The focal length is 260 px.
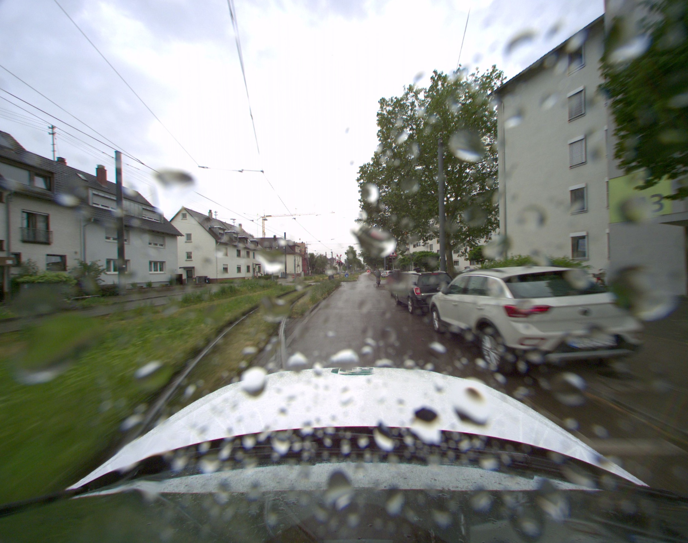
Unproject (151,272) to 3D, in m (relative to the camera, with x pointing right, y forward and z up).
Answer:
(-20.53, 26.84, -0.31)

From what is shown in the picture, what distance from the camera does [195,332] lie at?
5975mm

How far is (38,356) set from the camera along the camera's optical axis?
4267 millimetres

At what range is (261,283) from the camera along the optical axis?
24217 mm

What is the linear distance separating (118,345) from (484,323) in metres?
6.39

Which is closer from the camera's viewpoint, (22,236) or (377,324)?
(377,324)

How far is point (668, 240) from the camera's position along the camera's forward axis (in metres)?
10.2

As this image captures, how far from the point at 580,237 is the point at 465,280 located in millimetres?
15310

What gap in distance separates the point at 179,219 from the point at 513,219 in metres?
42.7

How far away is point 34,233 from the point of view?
775 inches

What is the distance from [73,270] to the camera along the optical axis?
19.2 metres

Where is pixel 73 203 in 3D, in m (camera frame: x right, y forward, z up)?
(-20.53, 19.16, 4.91)

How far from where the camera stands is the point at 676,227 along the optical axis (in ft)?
32.8

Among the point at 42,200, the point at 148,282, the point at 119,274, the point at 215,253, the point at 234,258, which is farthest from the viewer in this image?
the point at 234,258

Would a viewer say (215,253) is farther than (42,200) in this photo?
Yes

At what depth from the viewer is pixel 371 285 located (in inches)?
1016

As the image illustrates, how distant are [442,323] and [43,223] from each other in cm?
2646

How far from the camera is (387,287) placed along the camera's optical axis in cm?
2338

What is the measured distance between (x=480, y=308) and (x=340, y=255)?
118ft

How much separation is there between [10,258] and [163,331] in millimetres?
18371

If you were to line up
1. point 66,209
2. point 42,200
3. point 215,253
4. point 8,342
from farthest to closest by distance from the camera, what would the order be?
point 215,253 → point 66,209 → point 42,200 → point 8,342

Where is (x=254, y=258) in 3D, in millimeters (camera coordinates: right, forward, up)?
(-19631, 53441, 2445)

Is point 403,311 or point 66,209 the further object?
point 66,209
